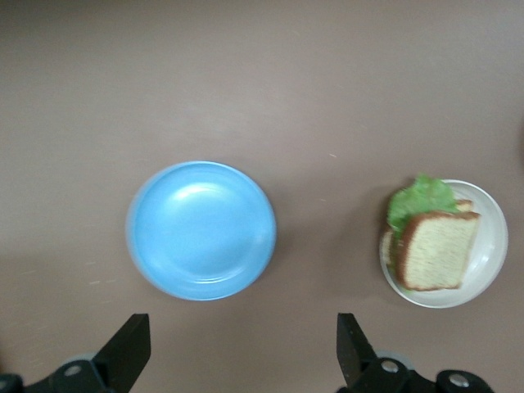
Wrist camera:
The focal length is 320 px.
Measure the width of the blue plate @ [202, 227] from the image. In cm, please.
20.3 centimetres
Report the depth value at the blue plate @ [202, 227]. In cm, please.
45.6 centimetres
What is the distance between the blue plate @ [202, 227] and the sandwich @ [431, 229], measured point to point in cm?
31.2 centimetres
